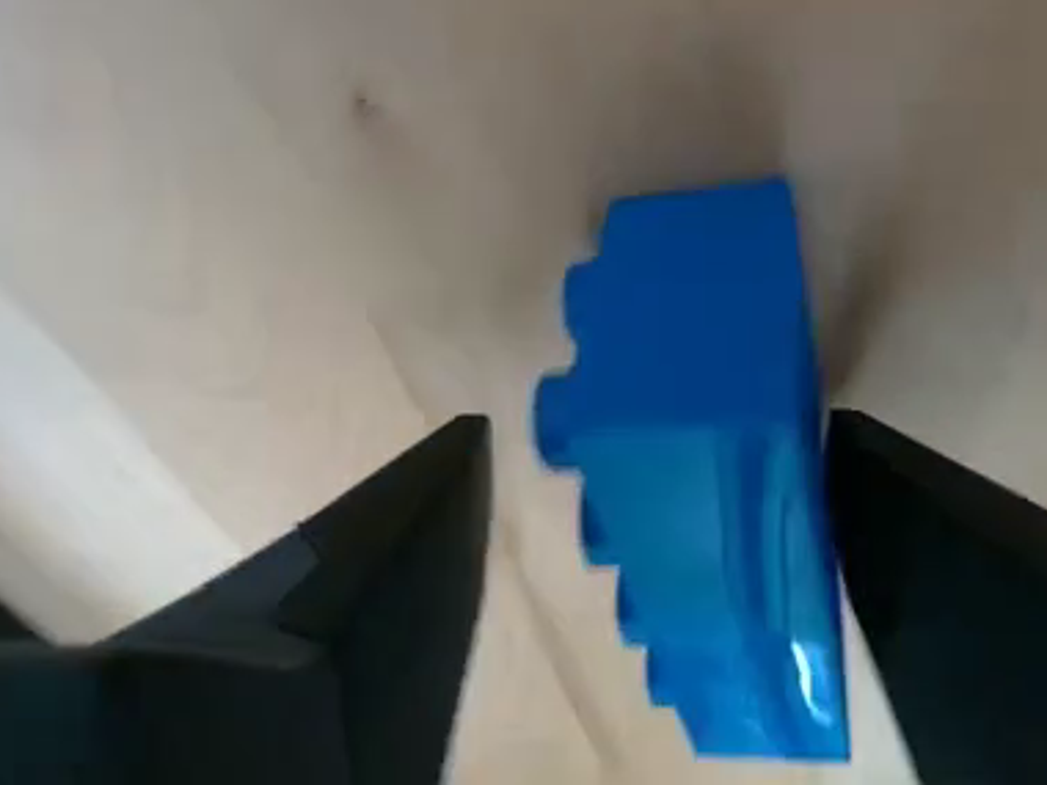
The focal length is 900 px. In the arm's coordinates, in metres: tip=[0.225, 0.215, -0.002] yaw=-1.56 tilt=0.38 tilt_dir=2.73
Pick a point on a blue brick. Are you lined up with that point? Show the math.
Blue brick: pixel (690, 480)
Where the gripper would land: (676, 453)
Gap right in the picture ≈ 0.002 m
Gap up in the picture ≈ 0.023 m, ignoring height (the point only appears below the landing spot because of the viewpoint)
Picture right, in the arm's axes = (cos(yaw), sin(yaw)) = (cos(-1.56), sin(-1.56)) = (0.011, -1.000)
Picture up, in the arm's axes = (-sin(yaw), cos(yaw)) = (1.000, 0.011)
Move = gap right × picture right + gap up × picture up = 0.002 × (0.011, -1.000) + 0.023 × (1.000, 0.011) = (0.023, -0.002) m
New position = tip + move = (0.225, 0.215) + (0.023, -0.002) = (0.248, 0.213) m
Distance to move = √(0.023² + (-0.002)²) = 0.023 m
Lined up (within 0.02 m)? 0.023 ≥ 0.02, so no
